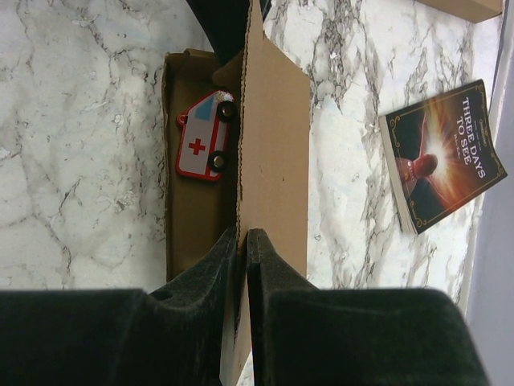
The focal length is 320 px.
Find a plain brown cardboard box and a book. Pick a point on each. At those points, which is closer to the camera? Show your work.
Plain brown cardboard box: pixel (261, 193), depth ≈ 17.0 cm
Book: pixel (443, 162), depth ≈ 40.0 cm
Depths: 17.0 < 40.0
Closer: plain brown cardboard box
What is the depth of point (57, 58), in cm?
20.9
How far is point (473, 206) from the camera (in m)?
0.464
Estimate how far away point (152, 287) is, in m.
0.249
